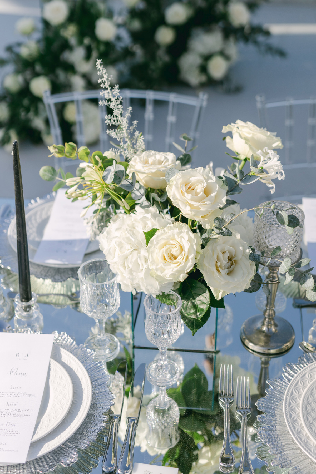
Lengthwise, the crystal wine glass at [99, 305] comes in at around 0.155 m.
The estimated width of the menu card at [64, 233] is 0.083 m.
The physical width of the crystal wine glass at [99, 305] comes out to 0.058 m.
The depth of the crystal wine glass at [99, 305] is 1.052 m.
